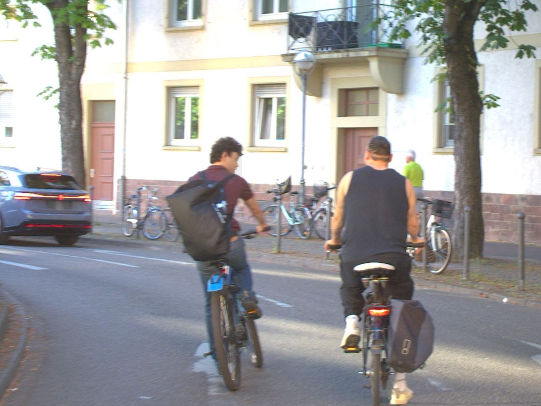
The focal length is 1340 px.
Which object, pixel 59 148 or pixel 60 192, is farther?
pixel 59 148

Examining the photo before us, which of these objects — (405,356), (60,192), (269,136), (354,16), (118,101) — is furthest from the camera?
(118,101)

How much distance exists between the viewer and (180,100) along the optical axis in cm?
3476

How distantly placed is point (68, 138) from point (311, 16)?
9.55 meters

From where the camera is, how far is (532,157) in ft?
84.8

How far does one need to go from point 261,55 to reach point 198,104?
2.65m

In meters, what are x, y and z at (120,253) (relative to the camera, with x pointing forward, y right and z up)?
(23.55, -2.63, -0.88)

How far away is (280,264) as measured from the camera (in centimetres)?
2189

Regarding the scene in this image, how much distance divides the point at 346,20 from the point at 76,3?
639cm

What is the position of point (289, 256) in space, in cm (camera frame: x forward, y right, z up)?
(2301, 32, -91)

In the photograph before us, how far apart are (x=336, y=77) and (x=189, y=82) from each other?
16.8 ft

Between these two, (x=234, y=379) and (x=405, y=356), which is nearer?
(x=405, y=356)

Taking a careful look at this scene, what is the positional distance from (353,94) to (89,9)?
6448mm

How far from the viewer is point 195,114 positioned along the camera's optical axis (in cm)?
3475

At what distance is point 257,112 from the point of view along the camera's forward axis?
32768 millimetres

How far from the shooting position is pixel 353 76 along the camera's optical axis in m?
30.4

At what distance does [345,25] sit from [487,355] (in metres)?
18.6

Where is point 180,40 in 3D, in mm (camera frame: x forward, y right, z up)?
(34602, -2310, 4180)

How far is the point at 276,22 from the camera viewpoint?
106 feet

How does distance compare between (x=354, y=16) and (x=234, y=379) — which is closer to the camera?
(x=234, y=379)

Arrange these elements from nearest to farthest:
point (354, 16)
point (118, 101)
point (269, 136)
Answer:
1. point (354, 16)
2. point (269, 136)
3. point (118, 101)

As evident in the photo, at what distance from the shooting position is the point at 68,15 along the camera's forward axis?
3146cm

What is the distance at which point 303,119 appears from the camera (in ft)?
104
